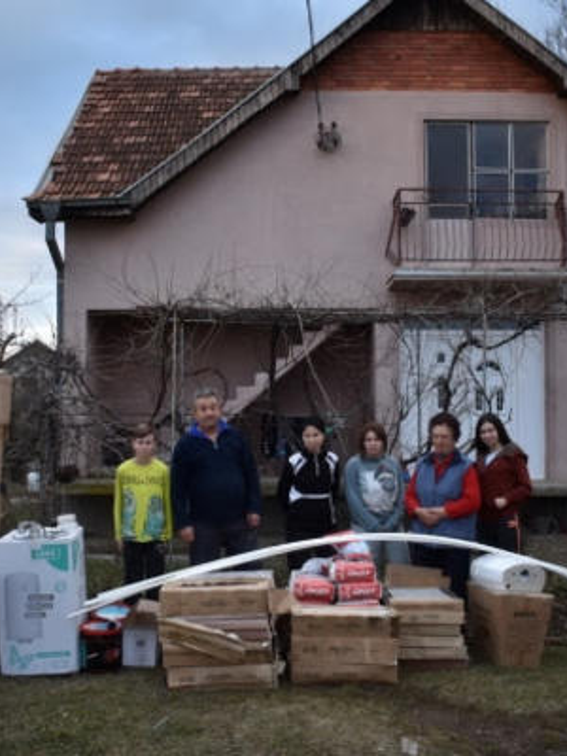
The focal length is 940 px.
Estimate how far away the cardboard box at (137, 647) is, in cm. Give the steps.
Endpoints: (140, 625), (140, 668)
Physical span ≈ 28.1 cm
Apparent span = 668 - 625 = 43 px
Distance = focal length × physical span / apparent span = 940 × 28.1 / 43 = 614.3 cm
